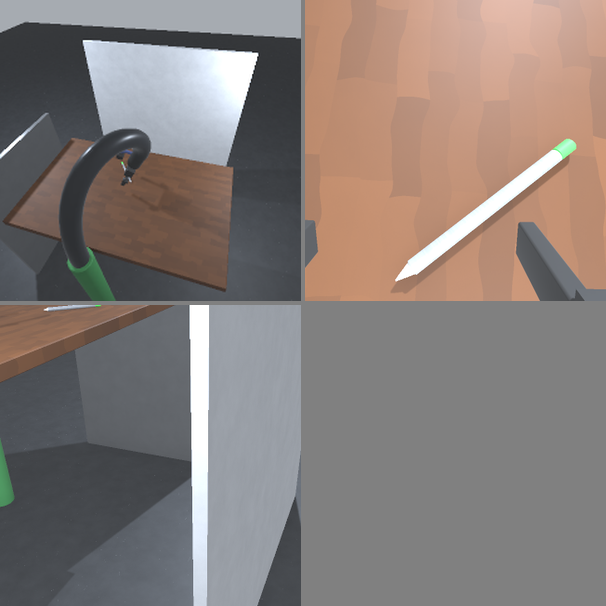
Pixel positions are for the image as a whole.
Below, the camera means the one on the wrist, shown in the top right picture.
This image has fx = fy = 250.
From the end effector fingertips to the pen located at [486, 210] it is 5.0 cm.
